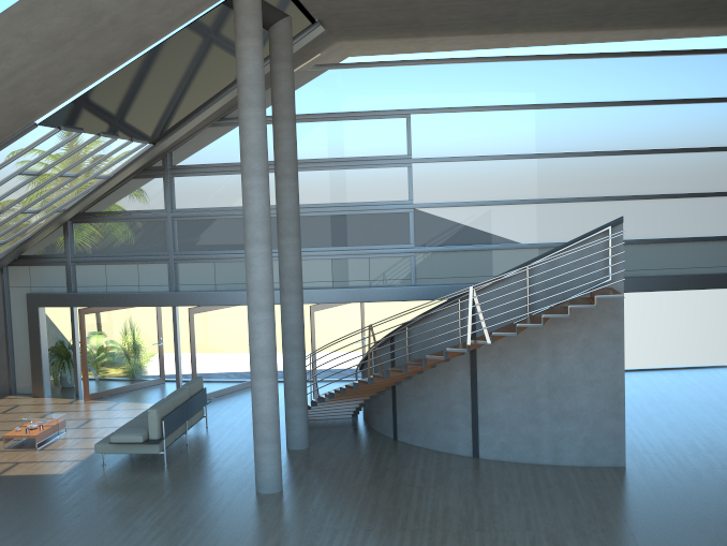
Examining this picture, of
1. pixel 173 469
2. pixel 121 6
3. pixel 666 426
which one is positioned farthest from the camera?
pixel 666 426

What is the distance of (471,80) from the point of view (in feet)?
62.0

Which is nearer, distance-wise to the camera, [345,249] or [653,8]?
[653,8]

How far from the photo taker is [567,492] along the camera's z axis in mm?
12805

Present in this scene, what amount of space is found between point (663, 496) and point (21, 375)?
46.8 ft

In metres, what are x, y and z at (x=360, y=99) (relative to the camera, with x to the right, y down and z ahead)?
(-0.06, -3.45, 18.94)

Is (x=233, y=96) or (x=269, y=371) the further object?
(x=233, y=96)

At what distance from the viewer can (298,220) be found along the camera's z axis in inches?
601

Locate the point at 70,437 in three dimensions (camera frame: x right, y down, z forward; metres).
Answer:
(-5.24, 2.93, 16.79)

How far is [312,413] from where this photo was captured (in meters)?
16.8

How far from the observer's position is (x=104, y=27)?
11.2 m

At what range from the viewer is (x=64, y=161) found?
15661mm

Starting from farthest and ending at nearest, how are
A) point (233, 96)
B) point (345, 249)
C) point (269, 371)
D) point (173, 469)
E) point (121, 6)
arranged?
point (345, 249), point (233, 96), point (173, 469), point (269, 371), point (121, 6)

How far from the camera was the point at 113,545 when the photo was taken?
1128cm

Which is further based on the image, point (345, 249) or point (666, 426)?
point (345, 249)

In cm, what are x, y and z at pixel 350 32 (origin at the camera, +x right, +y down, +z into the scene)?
(-25, -447, 1774)

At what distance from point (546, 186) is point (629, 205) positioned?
1.75 meters

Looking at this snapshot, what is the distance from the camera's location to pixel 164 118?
16655 mm

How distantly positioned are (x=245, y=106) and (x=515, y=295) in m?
4.80

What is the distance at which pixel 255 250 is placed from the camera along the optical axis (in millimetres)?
12890

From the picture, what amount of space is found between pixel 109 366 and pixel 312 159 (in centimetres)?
635

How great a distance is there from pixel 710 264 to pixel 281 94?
975 centimetres

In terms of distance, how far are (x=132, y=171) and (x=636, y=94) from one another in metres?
10.1
